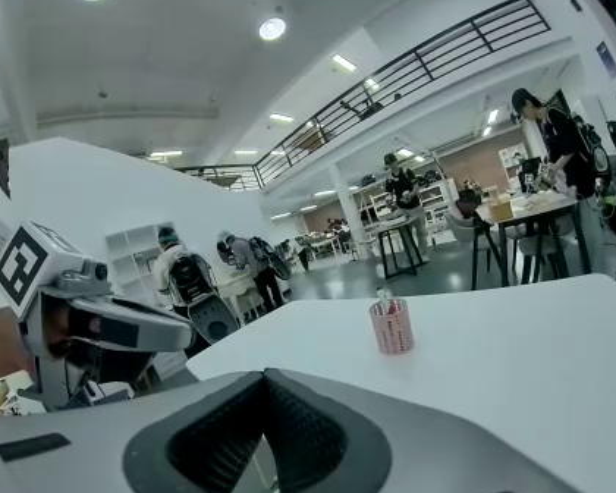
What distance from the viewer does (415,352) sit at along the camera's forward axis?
43.1 cm

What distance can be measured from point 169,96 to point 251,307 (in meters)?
5.300

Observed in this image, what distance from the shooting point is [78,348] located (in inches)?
4.71

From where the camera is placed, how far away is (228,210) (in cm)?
384.2

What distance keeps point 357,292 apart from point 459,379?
2.896m

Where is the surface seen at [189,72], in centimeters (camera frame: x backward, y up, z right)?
(-382.2, 399.0, -246.0)

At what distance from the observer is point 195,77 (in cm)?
400.9

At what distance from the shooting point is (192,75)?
3.942 meters

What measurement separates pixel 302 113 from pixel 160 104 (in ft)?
12.295

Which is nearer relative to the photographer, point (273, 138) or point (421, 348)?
point (421, 348)

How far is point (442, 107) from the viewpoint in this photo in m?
3.455

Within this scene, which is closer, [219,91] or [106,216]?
[106,216]

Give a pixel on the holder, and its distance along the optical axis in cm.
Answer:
[393,324], 44.0 cm

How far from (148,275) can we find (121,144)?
488.8 centimetres

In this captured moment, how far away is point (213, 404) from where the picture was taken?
0.065 metres

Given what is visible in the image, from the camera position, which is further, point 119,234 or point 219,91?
point 219,91

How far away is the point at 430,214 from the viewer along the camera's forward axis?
15.796 feet

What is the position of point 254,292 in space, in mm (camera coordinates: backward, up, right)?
(-3649, -793, -906)
